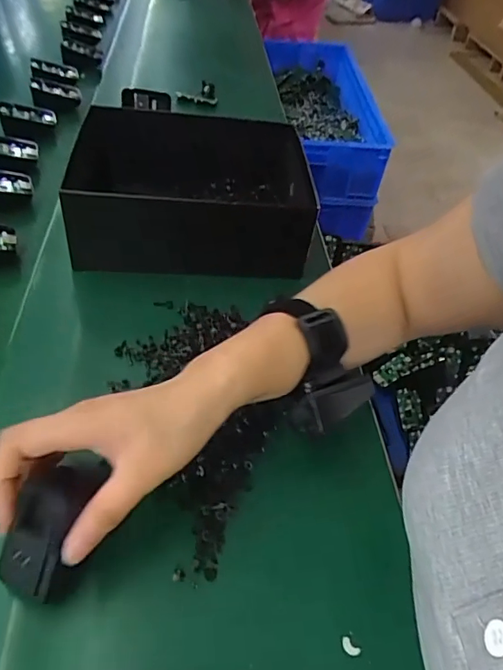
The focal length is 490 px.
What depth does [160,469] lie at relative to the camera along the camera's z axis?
27.9 centimetres

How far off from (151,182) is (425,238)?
0.349 meters

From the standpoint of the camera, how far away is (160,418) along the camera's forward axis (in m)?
0.279

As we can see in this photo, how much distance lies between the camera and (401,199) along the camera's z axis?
68.80 inches

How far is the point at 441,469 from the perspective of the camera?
0.716 ft

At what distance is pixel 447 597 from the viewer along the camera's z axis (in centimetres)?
19.6

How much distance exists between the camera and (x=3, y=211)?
520 millimetres

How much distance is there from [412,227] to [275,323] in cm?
164.4

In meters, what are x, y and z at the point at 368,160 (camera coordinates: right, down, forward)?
(0.237, -0.353, 0.992)

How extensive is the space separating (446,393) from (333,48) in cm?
108.1

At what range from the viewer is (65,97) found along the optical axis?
0.665m

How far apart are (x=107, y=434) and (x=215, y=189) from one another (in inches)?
15.42

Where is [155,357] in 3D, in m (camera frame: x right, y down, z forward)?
(-0.080, 0.019, 0.412)

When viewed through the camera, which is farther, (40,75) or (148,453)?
(40,75)

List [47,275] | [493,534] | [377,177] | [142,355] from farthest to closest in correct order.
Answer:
[377,177]
[47,275]
[142,355]
[493,534]

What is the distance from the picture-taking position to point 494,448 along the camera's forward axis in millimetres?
204

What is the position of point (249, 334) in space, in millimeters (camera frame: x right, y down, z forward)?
(-1, 0, 337)

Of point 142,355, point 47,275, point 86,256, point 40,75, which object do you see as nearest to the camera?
point 142,355

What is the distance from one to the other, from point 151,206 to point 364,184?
72.3 centimetres

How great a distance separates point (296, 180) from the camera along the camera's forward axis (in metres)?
0.592

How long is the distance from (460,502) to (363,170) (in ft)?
3.013

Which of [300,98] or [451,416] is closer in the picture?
[451,416]

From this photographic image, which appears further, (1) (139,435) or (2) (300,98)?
(2) (300,98)
